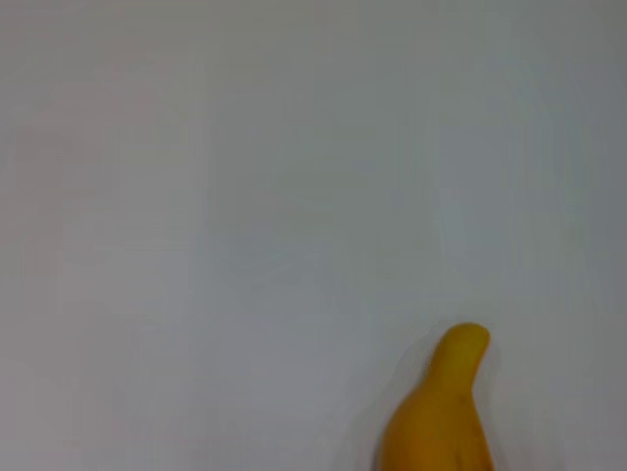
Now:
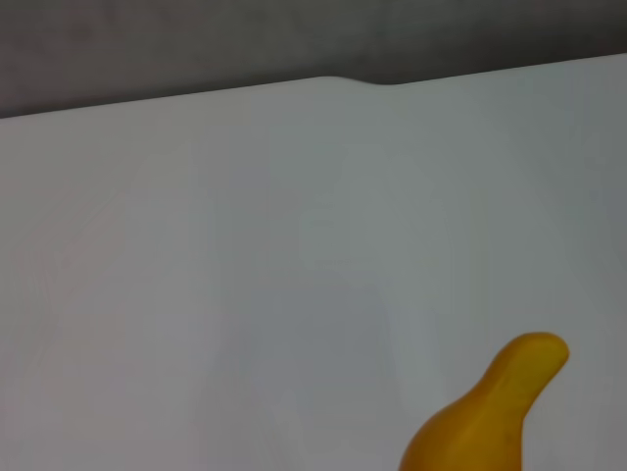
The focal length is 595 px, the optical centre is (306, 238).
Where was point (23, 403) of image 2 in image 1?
out of view
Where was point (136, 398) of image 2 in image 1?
[56, 158]
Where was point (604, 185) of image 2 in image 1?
out of view
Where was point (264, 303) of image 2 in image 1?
[232, 76]
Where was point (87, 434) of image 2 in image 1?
out of view
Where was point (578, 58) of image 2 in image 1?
out of view
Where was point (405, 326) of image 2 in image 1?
[403, 125]
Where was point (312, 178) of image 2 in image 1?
out of view
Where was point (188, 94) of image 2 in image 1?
out of view
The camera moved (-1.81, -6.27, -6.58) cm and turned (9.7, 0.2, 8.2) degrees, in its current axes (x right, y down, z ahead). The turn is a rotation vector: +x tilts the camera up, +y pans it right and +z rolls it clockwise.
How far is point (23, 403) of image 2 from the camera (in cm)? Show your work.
In image 1: out of view, so can't triangulate
Depth by eye ≈ 33.5 cm
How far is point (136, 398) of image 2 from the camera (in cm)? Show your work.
In image 1: (56, 158)
Lens distortion: small
Corrected for the turn = (56, 158) rotated by (-9.7, -0.2, -8.2) degrees = (53, 295)
Parallax in y = 295 − 398 = -103 px
Pixels from centre = 295 − 238 = 57 px
Depth = (focal length × move down − pixels from centre × move ahead) / parallax = (595 × (-6.27) − 57 × (-6.58)) / (-103) = (-3730.65 − (-375.06)) / (-103) = -3355.59 / (-103) = 32.6 cm
